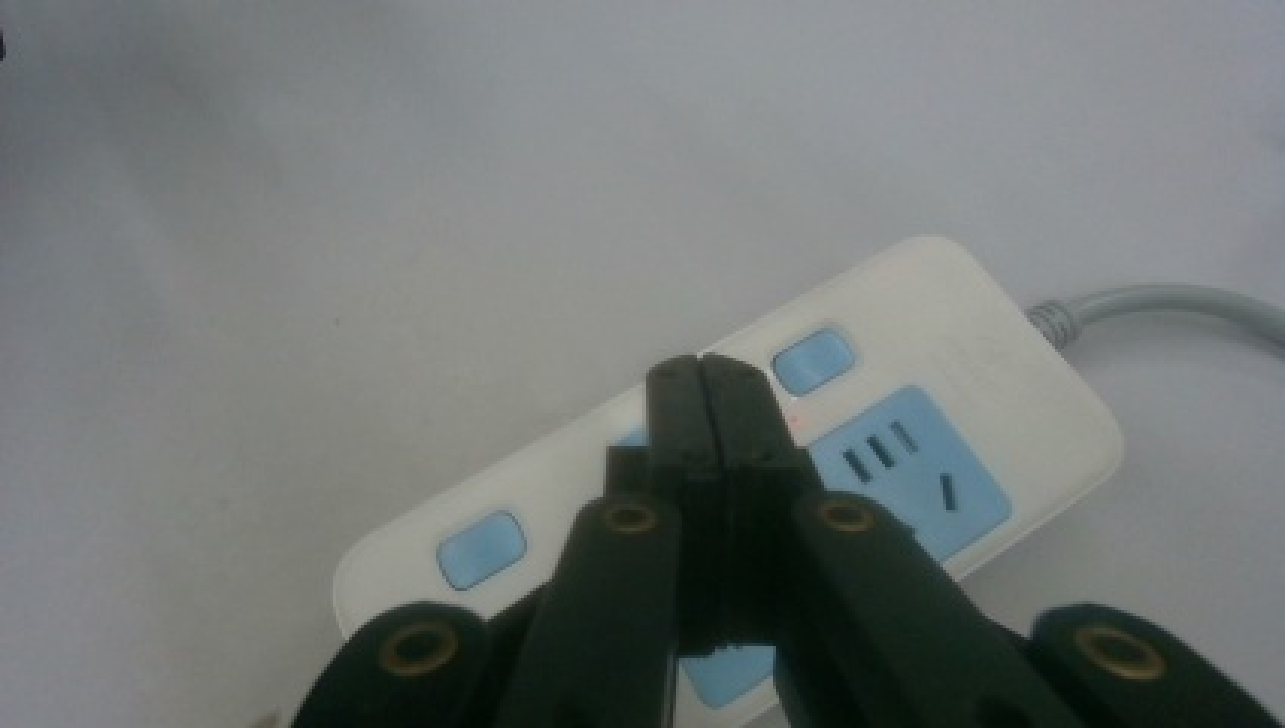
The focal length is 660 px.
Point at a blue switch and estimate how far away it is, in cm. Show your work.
Position in the image: (819, 356)
Edges: (801, 340), (826, 385)
Size in the image = sqrt((826 - 801)**2 + (385 - 340)**2) = 51 px
True size ~ 1.2 cm
Depth = focal length * true size / size in the image = 660 * 1.2 / 51 = 15.5 cm
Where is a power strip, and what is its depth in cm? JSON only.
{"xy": [947, 420], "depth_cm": 14.5}
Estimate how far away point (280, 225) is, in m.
0.206
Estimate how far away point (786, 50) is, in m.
0.226
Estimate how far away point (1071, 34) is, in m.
0.224
